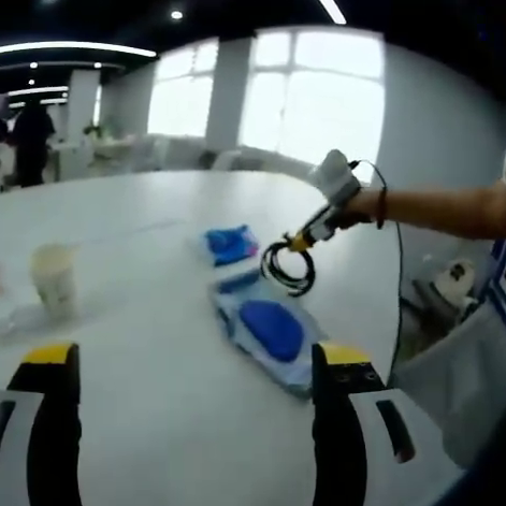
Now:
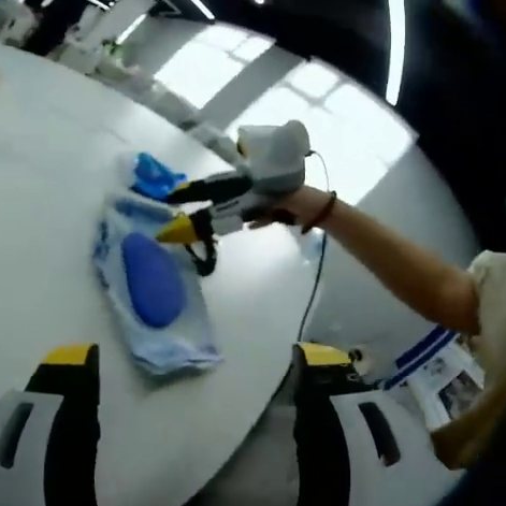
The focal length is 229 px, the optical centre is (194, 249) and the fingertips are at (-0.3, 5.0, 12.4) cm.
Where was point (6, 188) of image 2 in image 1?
[134, 327]
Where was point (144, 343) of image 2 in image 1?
[290, 374]
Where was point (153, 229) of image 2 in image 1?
[253, 290]
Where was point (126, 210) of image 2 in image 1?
[226, 289]
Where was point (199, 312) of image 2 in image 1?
[313, 328]
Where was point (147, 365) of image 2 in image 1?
[297, 387]
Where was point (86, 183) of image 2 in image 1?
[181, 283]
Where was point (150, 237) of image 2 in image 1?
[255, 298]
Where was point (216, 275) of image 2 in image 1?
[316, 285]
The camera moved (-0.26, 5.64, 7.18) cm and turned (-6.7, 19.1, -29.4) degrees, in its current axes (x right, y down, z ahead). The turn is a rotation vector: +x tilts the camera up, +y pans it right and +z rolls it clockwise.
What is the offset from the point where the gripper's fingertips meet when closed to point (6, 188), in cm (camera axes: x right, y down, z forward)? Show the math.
Match in image 1: (134, 327)
Lens distortion: too large to triangulate
Depth by eye ≈ 16.2 cm
Right of the camera ≈ -18.4 cm
Down from the camera ≈ -6.0 cm
From the fingertips = (right, down, depth) − fingertips = (-18.4, -6.0, 16.2) − (-0.3, 5.0, 12.4) = (-18.1, -11.0, 3.8) cm
Would closing now pinch that exact spot? no
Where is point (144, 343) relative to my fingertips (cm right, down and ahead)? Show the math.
Match in image 1: (290, 374)
Lens distortion: too large to triangulate
Depth by eye ≈ 17.3 cm
Right of the camera ≈ -4.1 cm
Down from the camera ≈ 7.6 cm
From the fingertips = (right, down, depth) − fingertips = (-4.1, 7.6, 17.3) − (-0.3, 5.0, 12.4) = (-3.8, 2.6, 4.9) cm
Would closing now pinch that exact spot? no
